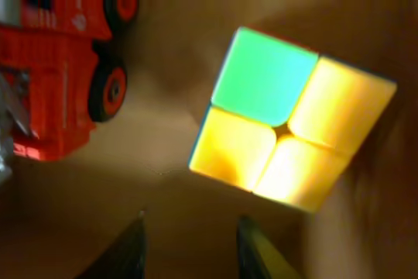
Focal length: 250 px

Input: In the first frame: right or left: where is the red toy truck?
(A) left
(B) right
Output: (A)
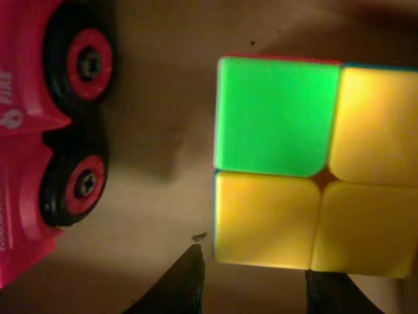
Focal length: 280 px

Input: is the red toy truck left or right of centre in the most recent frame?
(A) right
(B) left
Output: (B)
